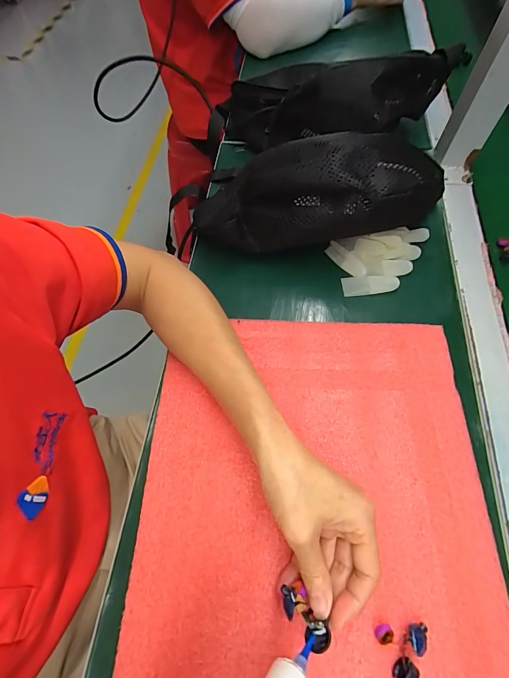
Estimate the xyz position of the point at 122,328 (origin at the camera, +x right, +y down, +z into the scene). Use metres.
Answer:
(-0.265, -0.022, 0.692)

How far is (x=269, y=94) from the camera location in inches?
17.98

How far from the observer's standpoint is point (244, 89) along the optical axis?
0.493 meters

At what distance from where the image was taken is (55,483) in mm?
255

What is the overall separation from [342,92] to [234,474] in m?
0.435

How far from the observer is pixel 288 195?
338 millimetres

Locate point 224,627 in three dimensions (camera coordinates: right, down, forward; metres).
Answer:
(-0.020, 0.199, 0.237)

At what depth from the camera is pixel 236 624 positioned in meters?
0.238

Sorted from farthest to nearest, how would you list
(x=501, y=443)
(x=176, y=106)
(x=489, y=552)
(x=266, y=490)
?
(x=176, y=106) > (x=501, y=443) > (x=489, y=552) > (x=266, y=490)

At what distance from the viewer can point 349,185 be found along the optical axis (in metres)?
0.313

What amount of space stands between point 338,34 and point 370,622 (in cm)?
86.8

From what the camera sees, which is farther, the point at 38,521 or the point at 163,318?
the point at 163,318

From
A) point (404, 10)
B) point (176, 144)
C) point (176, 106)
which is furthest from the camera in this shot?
point (176, 144)

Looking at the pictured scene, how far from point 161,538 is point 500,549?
0.836 ft

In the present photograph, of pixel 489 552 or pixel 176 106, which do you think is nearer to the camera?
pixel 489 552

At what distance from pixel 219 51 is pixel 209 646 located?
3.200ft

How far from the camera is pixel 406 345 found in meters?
0.330

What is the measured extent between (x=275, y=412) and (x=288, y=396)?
2.69 inches

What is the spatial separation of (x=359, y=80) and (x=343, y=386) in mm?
346

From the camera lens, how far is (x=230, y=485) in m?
0.279

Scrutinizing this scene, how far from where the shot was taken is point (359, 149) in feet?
1.019

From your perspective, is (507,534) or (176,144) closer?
(507,534)

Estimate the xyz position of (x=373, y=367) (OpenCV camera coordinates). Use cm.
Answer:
(11.1, 2.7, 32.1)
